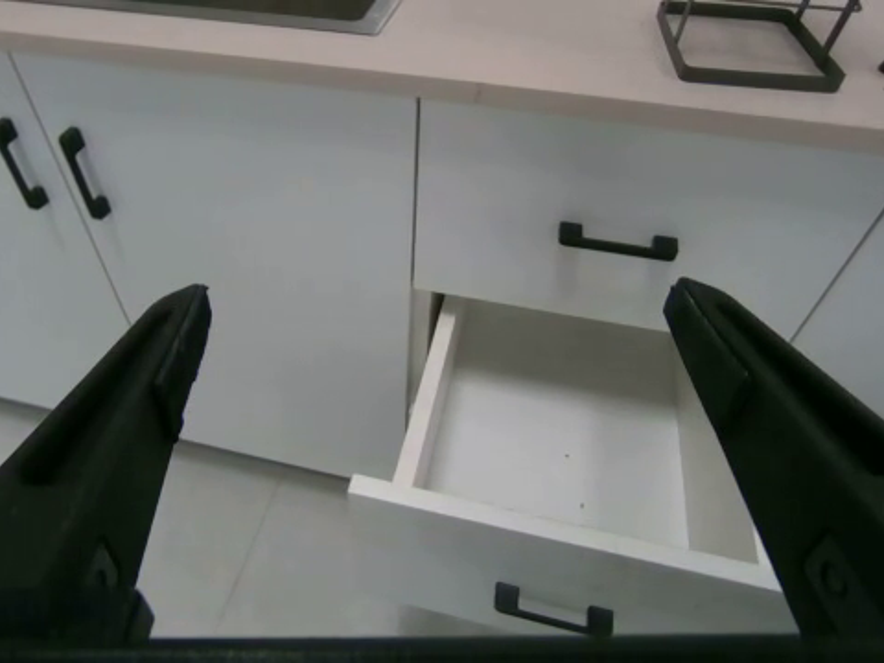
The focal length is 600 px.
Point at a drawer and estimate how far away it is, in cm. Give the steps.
Pixel: (767, 209)
Opposite edges: (418, 199), (850, 252)
Apparent span = sqrt((850 - 418)^2 + (252 - 199)^2) = 435 px
Physical span ≈ 36.8 cm
Distance from the camera = focal length * physical span / apparent span = 600 * 36.8 / 435 = 50.8 cm
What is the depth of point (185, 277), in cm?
69.7
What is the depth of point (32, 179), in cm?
64.5
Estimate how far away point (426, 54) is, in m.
0.484
